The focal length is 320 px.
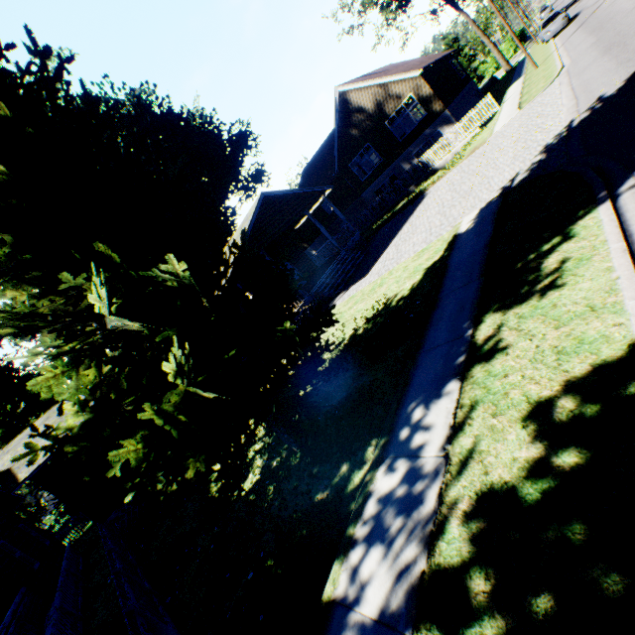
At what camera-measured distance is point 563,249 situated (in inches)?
202

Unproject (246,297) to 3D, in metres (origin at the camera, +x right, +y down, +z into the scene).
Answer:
(-1.26, -0.36, 5.64)

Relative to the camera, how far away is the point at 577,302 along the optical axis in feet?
13.5

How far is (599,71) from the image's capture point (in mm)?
10820

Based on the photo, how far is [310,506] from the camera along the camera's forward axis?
17.5 ft

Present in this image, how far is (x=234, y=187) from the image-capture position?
40.2m

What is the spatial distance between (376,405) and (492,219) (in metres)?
5.80

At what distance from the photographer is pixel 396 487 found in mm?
4137

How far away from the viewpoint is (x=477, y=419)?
395cm

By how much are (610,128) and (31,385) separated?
1174 cm

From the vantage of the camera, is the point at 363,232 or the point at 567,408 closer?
the point at 567,408

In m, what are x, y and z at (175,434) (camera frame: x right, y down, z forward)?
(-1.90, 1.56, 4.24)

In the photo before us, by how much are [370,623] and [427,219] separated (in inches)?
550

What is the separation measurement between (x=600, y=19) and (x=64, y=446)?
3029cm

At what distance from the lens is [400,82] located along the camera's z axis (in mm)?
24984

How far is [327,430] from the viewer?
272 inches

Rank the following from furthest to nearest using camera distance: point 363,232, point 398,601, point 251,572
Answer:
point 363,232, point 251,572, point 398,601

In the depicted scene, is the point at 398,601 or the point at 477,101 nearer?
the point at 398,601

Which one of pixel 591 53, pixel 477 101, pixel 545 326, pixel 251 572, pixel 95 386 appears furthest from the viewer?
pixel 477 101

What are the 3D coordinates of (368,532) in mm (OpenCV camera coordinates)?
(636, 2673, 3951)

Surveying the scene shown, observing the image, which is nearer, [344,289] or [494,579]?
[494,579]

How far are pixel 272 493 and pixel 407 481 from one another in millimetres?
3740

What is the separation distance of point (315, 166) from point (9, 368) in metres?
48.5
